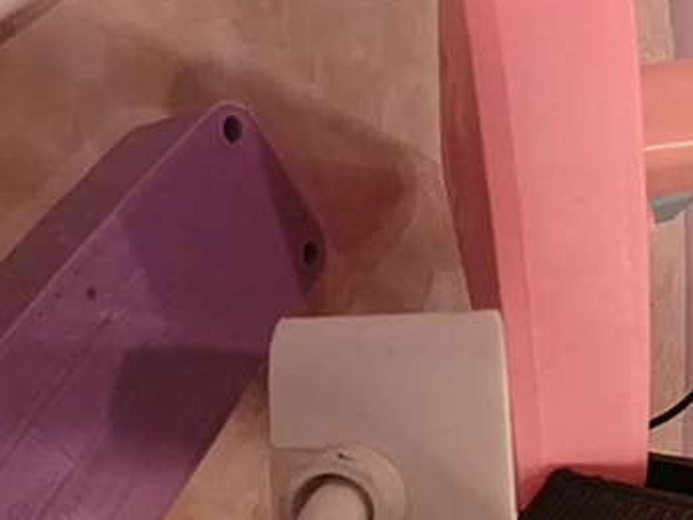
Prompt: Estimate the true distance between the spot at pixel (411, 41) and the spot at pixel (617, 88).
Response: The direct distance between the spot at pixel (411, 41) and the spot at pixel (617, 88) works out to 15.5 centimeters.

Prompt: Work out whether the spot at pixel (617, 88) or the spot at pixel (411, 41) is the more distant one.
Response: Between the spot at pixel (617, 88) and the spot at pixel (411, 41), the one lying at greater depth is the spot at pixel (411, 41).

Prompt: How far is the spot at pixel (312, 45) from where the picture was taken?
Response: Measured from the camera, the spot at pixel (312, 45) is 21.5 centimeters away.

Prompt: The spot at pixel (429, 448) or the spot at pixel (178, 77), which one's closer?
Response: Looking at the spot at pixel (178, 77) and the spot at pixel (429, 448), what sits nearer the lens is the spot at pixel (429, 448).

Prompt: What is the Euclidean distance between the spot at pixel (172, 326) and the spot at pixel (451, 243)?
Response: The vector from the spot at pixel (172, 326) to the spot at pixel (451, 243) has a length of 16.1 centimeters.

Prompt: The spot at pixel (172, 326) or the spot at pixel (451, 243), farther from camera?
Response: When the spot at pixel (172, 326) and the spot at pixel (451, 243) are compared by camera distance, the farther is the spot at pixel (451, 243).

